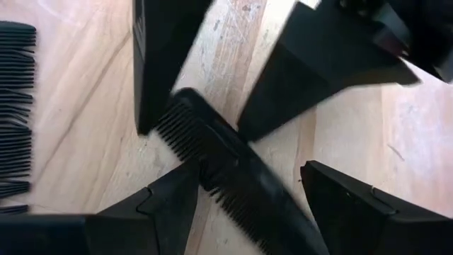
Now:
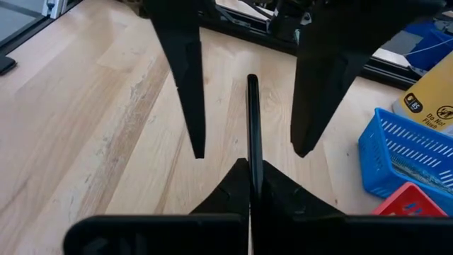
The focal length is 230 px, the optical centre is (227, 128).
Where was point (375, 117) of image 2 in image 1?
out of view
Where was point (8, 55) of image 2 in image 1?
out of view
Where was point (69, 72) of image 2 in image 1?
out of view
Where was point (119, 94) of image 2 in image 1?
out of view
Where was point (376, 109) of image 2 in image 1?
out of view
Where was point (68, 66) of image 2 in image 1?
out of view
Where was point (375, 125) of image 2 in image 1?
out of view
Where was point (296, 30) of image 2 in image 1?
out of view
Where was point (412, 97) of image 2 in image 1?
out of view
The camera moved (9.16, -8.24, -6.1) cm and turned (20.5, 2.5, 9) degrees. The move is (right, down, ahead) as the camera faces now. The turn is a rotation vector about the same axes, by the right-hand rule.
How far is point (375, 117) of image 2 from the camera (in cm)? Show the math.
Same point in image 1: out of view, so can't triangulate
Depth by eye ≈ 31.3 cm
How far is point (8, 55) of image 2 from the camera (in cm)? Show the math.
Same point in image 1: out of view, so can't triangulate
Depth by eye ≈ 27.0 cm
